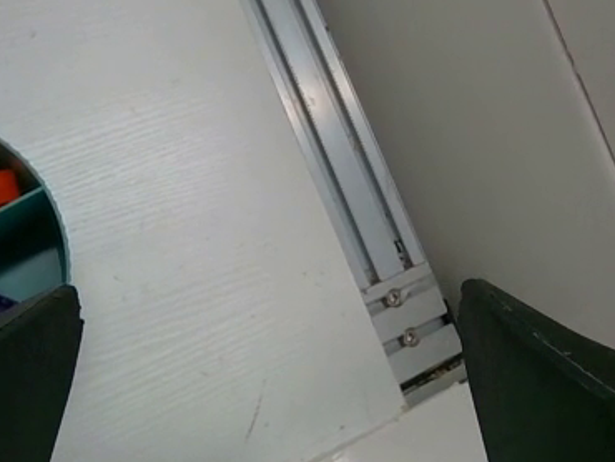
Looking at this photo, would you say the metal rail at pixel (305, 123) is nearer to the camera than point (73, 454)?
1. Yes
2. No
2
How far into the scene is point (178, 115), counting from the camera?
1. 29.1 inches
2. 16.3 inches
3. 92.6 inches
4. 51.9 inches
2
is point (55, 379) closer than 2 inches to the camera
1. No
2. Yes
1
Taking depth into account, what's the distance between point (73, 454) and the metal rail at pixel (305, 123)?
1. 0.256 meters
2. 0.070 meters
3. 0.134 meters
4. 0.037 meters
1
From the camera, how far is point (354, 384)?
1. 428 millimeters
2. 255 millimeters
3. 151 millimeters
1
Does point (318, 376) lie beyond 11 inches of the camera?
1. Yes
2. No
1
